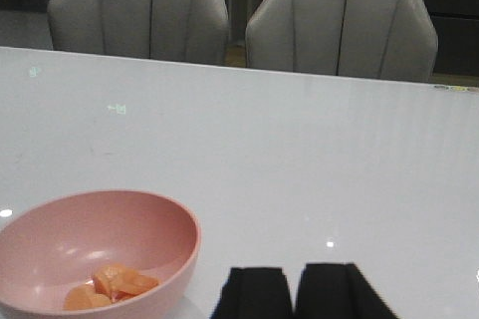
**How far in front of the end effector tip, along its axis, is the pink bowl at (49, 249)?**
20.5 centimeters

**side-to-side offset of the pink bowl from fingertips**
Left 16.8 centimeters

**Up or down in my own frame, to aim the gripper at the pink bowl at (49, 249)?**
Down

